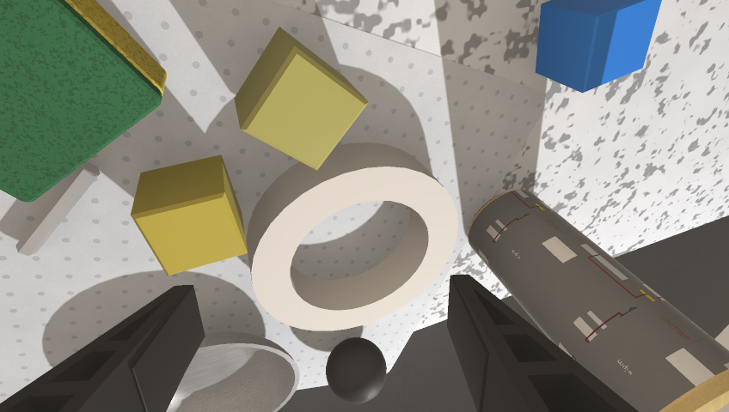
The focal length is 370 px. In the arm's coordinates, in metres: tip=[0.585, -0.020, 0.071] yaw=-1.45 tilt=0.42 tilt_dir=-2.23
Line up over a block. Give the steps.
Block: pixel (297, 101)
Where the gripper would land: (273, 149)
Error right in the image ≈ 0.009 m
Error up in the image ≈ 0.032 m
Image right, in the arm's axes = (cos(yaw), sin(yaw)) = (cos(-1.45), sin(-1.45)) = (0.121, -0.993)
Image up, in the arm's axes = (-sin(yaw), cos(yaw)) = (0.993, 0.121)
Move = error right * image right + error up * image up = 0.009 * (0.121, -0.993) + 0.032 * (0.993, 0.121) = (0.033, -0.005) m
Goal = tip + move = (0.585, -0.020) + (0.033, -0.005) = (0.618, -0.025) m
Distance to move = sqrt(0.033^2 + (-0.005)^2) = 0.033 m
Lined up to begin with (within 0.02 m)? 0.033 >= 0.02, so no
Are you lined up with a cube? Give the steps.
Cube: pixel (189, 215)
Where the gripper would land: (273, 149)
Error right in the image ≈ -0.036 m
Error up in the image ≈ -0.004 m
Image right, in the arm's axes = (cos(yaw), sin(yaw)) = (cos(-1.45), sin(-1.45)) = (0.121, -0.993)
Image up, in the arm's axes = (-sin(yaw), cos(yaw)) = (0.993, 0.121)
Move = error right * image right + error up * image up = -0.036 * (0.121, -0.993) + (-0.004) * (0.993, 0.121) = (-0.008, 0.035) m
Goal = tip + move = (0.585, -0.020) + (-0.008, 0.035) = (0.577, 0.015) m
Distance to move = sqrt((-0.008)^2 + 0.035^2) = 0.036 m
Lined up (within 0.02 m)? 0.036 >= 0.02, so no
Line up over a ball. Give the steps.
Ball: pixel (356, 370)
Where the gripper would land: (273, 149)
Error right in the image ≈ 0.022 m
Error up in the image ≈ -0.152 m
Image right, in the arm's axes = (cos(yaw), sin(yaw)) = (cos(-1.45), sin(-1.45)) = (0.121, -0.993)
Image up, in the arm's axes = (-sin(yaw), cos(yaw)) = (0.993, 0.121)
Move = error right * image right + error up * image up = 0.022 * (0.121, -0.993) + (-0.152) * (0.993, 0.121) = (-0.148, -0.040) m
Goal = tip + move = (0.585, -0.020) + (-0.148, -0.040) = (0.437, -0.060) m
Distance to move = sqrt((-0.148)^2 + (-0.040)^2) = 0.153 m
Lined up to begin with (within 0.02 m)? 0.153 >= 0.02, so no
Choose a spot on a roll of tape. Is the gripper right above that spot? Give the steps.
Roll of tape: pixel (328, 195)
Where the gripper would land: (273, 149)
Error right in the image ≈ 0.017 m
Error up in the image ≈ -0.014 m
Image right, in the arm's axes = (cos(yaw), sin(yaw)) = (cos(-1.45), sin(-1.45)) = (0.121, -0.993)
Image up, in the arm's axes = (-sin(yaw), cos(yaw)) = (0.993, 0.121)
Move = error right * image right + error up * image up = 0.017 * (0.121, -0.993) + (-0.014) * (0.993, 0.121) = (-0.012, -0.019) m
Goal = tip + move = (0.585, -0.020) + (-0.012, -0.019) = (0.573, -0.039) m
Distance to move = sqrt((-0.012)^2 + (-0.019)^2) = 0.022 m
Lined up (within 0.02 m)? 0.022 >= 0.02, so no
